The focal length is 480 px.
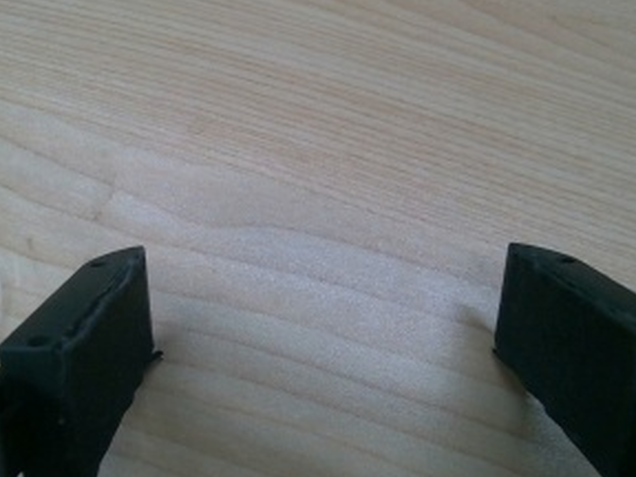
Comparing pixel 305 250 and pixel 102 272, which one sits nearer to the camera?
pixel 102 272

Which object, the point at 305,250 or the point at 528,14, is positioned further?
the point at 528,14

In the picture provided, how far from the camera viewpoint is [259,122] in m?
0.134

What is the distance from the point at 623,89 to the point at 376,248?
9.5cm

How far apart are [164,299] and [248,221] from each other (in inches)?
1.08

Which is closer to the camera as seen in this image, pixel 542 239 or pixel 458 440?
pixel 458 440

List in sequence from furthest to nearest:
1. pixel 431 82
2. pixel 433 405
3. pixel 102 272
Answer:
pixel 431 82 → pixel 433 405 → pixel 102 272

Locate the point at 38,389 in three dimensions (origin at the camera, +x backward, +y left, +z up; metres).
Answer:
(-0.057, 0.035, -0.019)

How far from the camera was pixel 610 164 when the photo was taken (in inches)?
5.25

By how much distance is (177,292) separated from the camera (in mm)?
107

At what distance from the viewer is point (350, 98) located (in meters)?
0.140

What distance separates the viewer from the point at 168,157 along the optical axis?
126mm

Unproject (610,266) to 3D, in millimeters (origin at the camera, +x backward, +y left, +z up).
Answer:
(-118, -69, -6)

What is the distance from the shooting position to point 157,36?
5.89 inches

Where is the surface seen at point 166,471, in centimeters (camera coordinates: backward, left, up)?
(-8.9, 2.9, -4.4)

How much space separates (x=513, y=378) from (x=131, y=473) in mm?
79

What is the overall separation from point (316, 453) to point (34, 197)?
0.303 ft

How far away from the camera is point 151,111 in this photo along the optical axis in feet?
0.439

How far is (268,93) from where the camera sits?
0.139 metres

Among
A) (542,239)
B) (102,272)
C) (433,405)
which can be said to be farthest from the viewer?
(542,239)

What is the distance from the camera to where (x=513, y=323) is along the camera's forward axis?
8.6 centimetres

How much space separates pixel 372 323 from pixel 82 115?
9.8 cm

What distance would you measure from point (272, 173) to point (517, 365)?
72 millimetres
